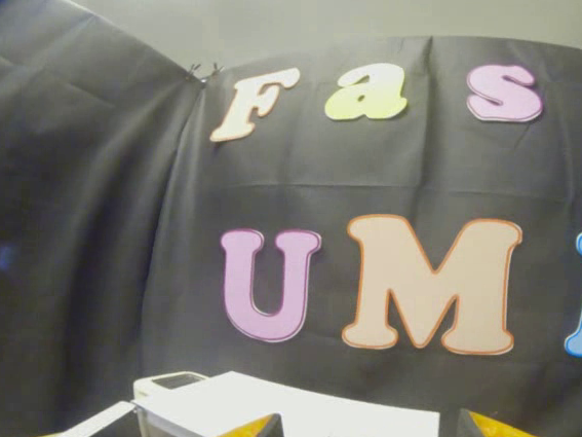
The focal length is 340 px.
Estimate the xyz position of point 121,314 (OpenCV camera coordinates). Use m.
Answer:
(-0.549, 0.298, 0.902)

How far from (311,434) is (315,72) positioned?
3.474ft

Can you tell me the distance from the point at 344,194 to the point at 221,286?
0.43 meters

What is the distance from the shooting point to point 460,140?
707 mm

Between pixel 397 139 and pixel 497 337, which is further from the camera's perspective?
pixel 397 139

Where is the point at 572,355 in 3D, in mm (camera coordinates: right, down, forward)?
(588, 309, 453)

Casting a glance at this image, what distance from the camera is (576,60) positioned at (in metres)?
0.62

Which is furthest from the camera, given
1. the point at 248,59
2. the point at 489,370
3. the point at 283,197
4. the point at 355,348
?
the point at 248,59

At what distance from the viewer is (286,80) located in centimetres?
101.5

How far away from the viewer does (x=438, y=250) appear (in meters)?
0.65

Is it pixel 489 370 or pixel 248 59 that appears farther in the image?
pixel 248 59

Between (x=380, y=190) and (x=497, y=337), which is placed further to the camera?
(x=380, y=190)

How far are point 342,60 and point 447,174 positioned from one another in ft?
1.86

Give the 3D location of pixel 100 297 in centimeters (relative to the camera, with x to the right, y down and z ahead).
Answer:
(-59.1, 22.5, 85.0)

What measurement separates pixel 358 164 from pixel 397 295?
0.37 meters

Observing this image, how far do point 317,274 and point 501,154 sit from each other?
544 millimetres

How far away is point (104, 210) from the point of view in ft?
3.00

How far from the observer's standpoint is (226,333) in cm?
83.3

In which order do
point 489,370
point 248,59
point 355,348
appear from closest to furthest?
1. point 489,370
2. point 355,348
3. point 248,59

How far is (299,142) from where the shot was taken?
0.90 metres

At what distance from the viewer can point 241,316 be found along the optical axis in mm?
818

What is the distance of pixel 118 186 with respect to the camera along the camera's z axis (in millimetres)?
970

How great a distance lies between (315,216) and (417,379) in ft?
1.61
